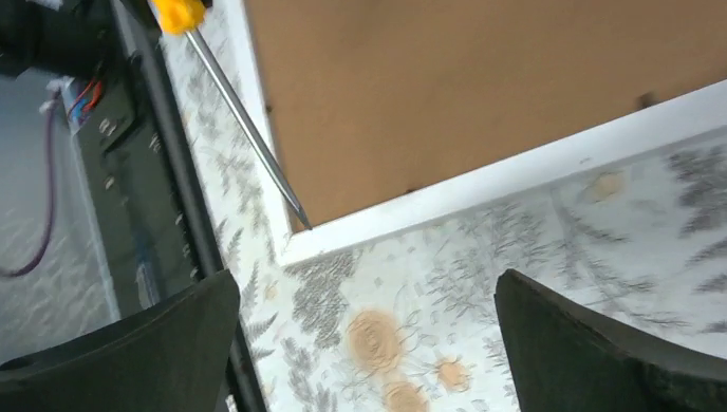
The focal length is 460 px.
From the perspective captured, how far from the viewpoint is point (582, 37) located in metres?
0.213

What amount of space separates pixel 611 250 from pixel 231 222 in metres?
0.267

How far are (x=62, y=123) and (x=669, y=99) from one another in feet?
1.846

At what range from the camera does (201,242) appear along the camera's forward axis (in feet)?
1.259

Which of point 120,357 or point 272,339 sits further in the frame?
point 272,339

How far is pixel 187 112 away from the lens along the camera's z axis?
0.396 metres

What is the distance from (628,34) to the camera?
203 millimetres

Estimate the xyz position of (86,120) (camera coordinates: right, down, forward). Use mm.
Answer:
(-287, -88, 476)

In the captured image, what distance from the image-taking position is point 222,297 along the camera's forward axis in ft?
0.438

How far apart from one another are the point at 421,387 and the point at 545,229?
0.119 metres

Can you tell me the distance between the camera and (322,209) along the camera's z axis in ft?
0.950

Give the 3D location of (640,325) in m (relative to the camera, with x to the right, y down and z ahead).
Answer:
(0.132, 0.057, 0.213)

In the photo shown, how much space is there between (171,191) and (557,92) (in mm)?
322

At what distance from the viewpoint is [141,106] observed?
43.0cm

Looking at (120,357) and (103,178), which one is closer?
(120,357)

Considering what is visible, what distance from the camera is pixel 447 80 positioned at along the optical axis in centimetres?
24.9

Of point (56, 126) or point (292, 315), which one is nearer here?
point (292, 315)

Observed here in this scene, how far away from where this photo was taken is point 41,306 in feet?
1.716

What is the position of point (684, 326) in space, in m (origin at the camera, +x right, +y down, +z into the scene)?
(0.147, 0.055, 0.203)

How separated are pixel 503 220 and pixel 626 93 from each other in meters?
0.085

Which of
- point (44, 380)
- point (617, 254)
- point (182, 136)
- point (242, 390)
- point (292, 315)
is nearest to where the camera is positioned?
point (44, 380)

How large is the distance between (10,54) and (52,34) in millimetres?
43

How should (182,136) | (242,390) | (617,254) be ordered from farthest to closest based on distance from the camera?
(182,136), (242,390), (617,254)
